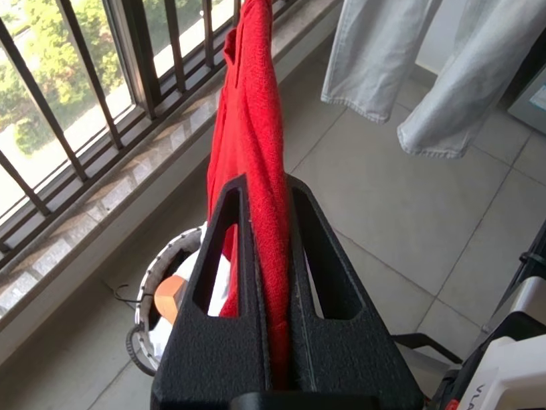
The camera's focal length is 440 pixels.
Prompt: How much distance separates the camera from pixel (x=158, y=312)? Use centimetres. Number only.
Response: 92.8

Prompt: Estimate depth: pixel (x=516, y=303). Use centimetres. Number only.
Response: 49.4

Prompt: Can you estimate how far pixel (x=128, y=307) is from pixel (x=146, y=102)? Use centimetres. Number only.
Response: 57.1

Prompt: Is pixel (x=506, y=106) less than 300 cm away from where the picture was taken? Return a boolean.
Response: True

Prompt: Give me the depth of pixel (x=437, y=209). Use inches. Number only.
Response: 57.4

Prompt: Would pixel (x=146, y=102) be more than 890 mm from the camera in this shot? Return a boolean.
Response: True

